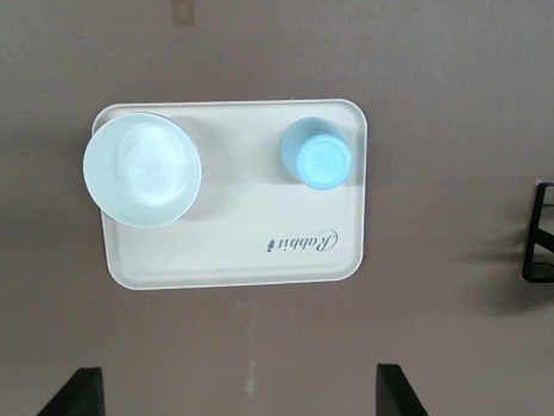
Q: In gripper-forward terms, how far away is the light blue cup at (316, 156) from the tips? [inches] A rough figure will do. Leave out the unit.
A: 11
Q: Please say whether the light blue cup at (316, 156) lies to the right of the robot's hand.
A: Yes
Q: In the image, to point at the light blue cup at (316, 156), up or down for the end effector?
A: up
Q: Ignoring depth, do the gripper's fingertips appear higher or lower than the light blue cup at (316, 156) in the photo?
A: Lower
